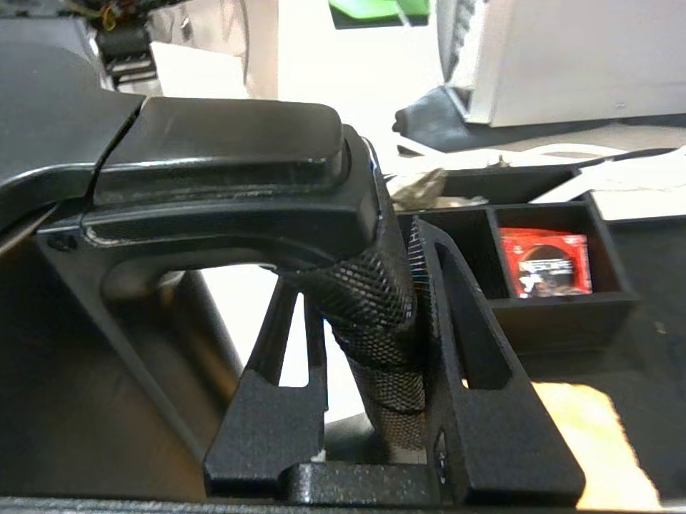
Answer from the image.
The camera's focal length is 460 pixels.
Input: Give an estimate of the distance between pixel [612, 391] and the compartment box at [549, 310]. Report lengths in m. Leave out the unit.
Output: 0.083
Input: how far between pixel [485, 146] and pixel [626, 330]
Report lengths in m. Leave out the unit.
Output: 0.277
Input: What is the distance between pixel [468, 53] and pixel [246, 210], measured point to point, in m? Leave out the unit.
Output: 0.506
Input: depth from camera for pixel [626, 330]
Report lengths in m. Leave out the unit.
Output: 0.371
